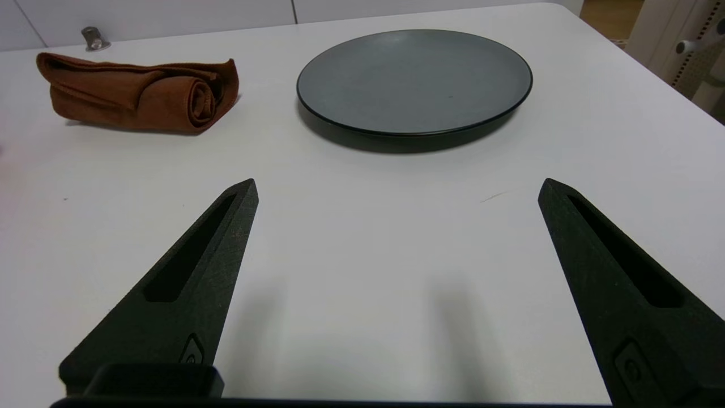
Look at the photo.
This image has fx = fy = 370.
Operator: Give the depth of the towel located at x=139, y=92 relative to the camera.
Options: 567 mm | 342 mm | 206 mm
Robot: 342 mm
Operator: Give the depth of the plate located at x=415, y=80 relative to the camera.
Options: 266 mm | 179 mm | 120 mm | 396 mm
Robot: 396 mm
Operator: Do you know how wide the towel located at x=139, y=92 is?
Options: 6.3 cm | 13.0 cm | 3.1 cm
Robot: 6.3 cm
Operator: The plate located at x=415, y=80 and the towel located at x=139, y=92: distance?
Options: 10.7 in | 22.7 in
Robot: 10.7 in
